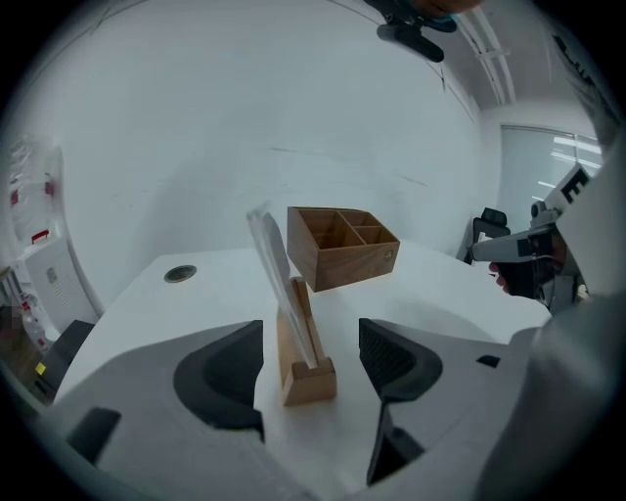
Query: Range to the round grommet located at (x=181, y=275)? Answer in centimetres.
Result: ~22 cm
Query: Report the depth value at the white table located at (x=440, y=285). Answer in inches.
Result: ~10 in
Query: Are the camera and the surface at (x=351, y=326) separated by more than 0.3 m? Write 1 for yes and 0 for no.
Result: 0
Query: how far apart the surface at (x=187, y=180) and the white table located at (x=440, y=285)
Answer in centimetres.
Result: ~77 cm
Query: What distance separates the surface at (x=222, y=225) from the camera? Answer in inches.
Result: ~18 in
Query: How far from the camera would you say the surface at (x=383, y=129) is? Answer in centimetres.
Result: ~56 cm
